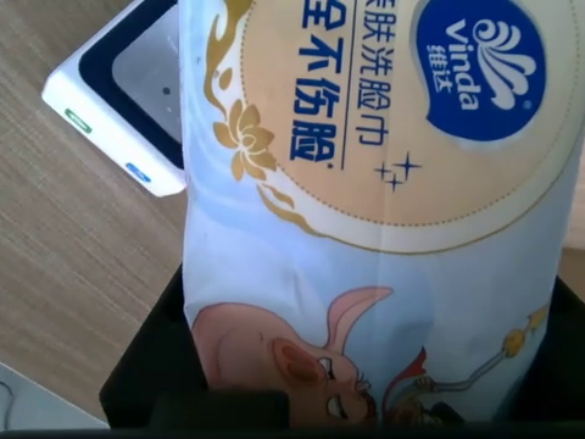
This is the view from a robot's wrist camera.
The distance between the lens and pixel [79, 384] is 11 inches.
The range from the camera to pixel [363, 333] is 3 inches.
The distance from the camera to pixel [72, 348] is 11 inches.
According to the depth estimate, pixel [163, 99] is 9 inches from the camera.
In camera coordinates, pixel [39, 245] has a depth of 10 inches.
